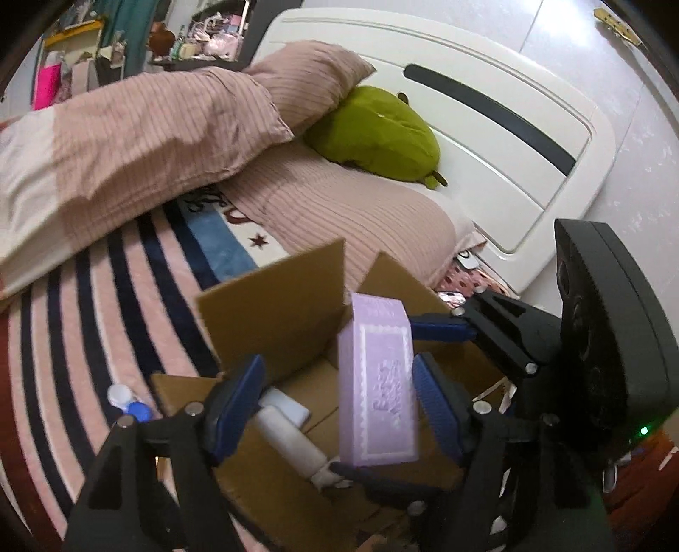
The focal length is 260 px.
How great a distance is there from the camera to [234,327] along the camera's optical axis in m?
0.166

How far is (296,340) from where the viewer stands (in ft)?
0.769

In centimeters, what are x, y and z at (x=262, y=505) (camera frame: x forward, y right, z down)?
(9.1, -3.7, 10.7)

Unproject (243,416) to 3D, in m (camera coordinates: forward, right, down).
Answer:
(0.086, -0.036, 0.049)

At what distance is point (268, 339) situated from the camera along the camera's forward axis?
0.200 m

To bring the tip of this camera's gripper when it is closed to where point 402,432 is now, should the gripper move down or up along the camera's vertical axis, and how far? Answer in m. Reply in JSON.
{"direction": "down", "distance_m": 0.036}

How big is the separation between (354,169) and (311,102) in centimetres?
20.1

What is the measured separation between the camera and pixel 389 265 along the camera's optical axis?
211mm

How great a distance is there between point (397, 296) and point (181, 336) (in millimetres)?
261

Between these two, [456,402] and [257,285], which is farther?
[257,285]

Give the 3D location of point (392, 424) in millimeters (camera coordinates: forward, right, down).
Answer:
(114, 27, 67)

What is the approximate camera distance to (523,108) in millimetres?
397

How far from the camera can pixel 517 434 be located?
0.204 ft

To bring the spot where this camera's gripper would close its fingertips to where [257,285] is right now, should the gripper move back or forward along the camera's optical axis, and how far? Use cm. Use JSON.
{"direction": "forward", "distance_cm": 3.9}

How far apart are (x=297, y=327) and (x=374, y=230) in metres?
0.235

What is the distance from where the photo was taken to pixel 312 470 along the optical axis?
210 millimetres

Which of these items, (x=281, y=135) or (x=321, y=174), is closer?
(x=281, y=135)

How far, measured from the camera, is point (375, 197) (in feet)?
1.562

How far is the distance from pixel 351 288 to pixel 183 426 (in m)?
0.319

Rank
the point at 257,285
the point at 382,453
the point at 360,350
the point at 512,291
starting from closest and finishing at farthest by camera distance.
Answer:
the point at 382,453 → the point at 360,350 → the point at 257,285 → the point at 512,291

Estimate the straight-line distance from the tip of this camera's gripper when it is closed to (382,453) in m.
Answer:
0.055

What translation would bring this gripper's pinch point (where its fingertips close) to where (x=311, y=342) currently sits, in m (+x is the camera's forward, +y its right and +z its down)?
(0.132, -0.027, 0.022)

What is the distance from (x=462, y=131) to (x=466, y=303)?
1.931ft

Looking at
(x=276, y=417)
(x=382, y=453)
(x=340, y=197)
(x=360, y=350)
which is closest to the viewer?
(x=382, y=453)

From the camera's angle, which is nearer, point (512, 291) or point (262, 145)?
point (262, 145)

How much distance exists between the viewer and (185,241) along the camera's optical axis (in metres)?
0.386

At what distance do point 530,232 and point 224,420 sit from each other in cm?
68.1
